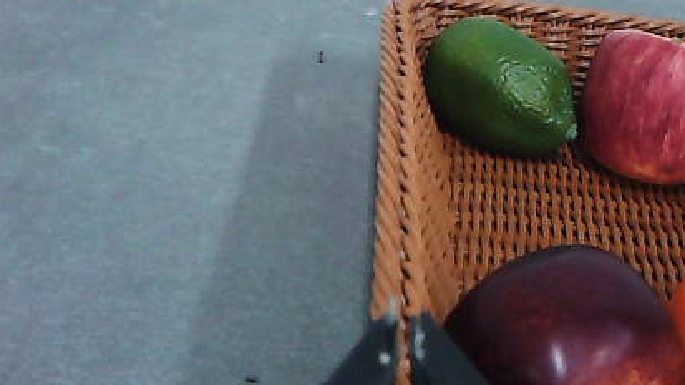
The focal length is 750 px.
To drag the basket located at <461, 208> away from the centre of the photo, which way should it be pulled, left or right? Right
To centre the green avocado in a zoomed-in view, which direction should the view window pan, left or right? Right
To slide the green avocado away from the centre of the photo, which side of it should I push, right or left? Left
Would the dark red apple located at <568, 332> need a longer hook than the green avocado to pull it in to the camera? No
